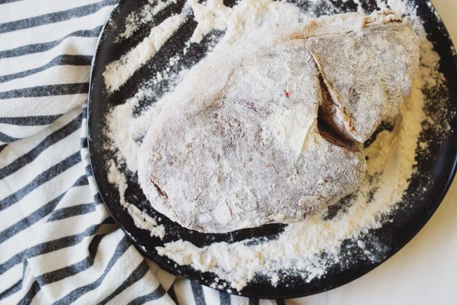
the spot at pixel (357, 101) camera depth ... 44.2 centimeters
spatial distance the black plate @ (427, 158) to the spot at pixel (357, 101) ... 8.6 centimeters
the spot at pixel (32, 255) to the spot at pixel (290, 209) straight line ... 19.6 centimeters
depth reading for the black plate @ (427, 158) ... 49.7 centimeters
the spot at pixel (40, 91) distance from viewpoint ... 49.6 centimeters
camera range to the spot at pixel (32, 255) ... 50.2 centimeters
the spot at pixel (290, 209) distance to camera ... 45.1 centimeters
